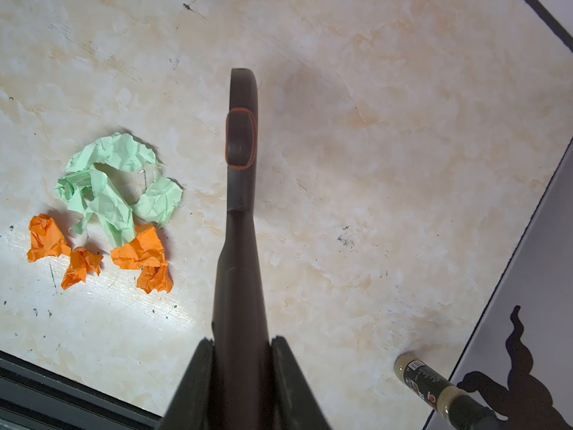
- Distance from the surface at (328, 409) to the surface at (489, 136)? Answer in a sentence.
- The actual distance between the surface at (489, 136) and the surface at (328, 409) is close to 0.430 m.
- What is the depth separation between the surface at (75, 53) and the surface at (546, 230), the farther of the two? Answer in a sentence.
- The distance from the camera to the surface at (546, 230) exceeds that to the surface at (75, 53) by 0.291 m.
- From the camera's viewpoint, is the surface at (365, 180) closer in than the surface at (489, 136)? Reply YES or NO.
- YES
